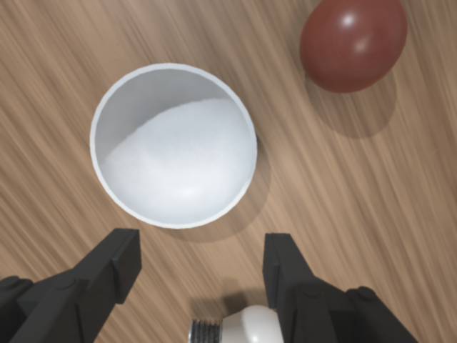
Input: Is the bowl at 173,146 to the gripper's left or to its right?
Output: left
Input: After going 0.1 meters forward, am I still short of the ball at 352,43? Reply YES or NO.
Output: NO
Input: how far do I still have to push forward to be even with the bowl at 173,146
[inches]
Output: around 3.6 inches
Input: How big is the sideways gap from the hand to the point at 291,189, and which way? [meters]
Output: right 0.060 meters
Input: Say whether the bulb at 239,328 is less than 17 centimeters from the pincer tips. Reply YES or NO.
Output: YES
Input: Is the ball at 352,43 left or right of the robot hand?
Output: right
